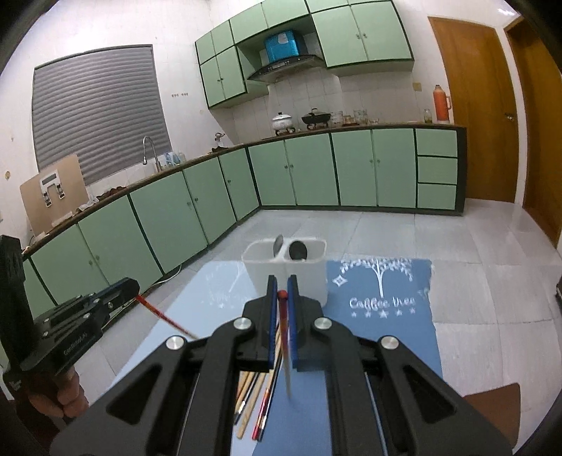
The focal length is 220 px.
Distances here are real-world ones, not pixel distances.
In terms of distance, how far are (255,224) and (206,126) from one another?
4.623 feet

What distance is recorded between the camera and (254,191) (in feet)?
7.919

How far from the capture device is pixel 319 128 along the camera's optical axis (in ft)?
6.481

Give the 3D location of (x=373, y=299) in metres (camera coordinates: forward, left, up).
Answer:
(0.384, -0.184, -0.142)

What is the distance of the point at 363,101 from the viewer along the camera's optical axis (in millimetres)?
1857

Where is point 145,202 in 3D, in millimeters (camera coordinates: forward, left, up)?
(1334, 983, 184)

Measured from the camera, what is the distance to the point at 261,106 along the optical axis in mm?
2451

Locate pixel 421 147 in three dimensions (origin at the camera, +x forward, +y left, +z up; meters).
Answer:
(1.370, -1.121, 0.647)

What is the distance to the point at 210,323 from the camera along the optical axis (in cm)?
41.3

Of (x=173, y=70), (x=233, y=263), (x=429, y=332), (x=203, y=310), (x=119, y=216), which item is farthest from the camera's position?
(x=173, y=70)

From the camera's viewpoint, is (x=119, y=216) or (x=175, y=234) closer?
(x=119, y=216)

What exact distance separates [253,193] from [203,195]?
71.9 centimetres

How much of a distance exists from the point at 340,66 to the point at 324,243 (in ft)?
6.064

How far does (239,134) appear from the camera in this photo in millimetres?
2818

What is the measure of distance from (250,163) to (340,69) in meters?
1.385

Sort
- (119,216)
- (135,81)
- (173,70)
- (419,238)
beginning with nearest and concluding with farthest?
(119,216) < (419,238) < (135,81) < (173,70)

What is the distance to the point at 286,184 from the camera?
221.3 cm

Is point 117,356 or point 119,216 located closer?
point 117,356

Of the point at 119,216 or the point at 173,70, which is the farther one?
the point at 173,70

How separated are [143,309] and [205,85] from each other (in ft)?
8.364

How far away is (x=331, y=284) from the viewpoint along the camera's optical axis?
453 millimetres

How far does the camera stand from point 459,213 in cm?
140.8

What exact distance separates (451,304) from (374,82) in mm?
2086
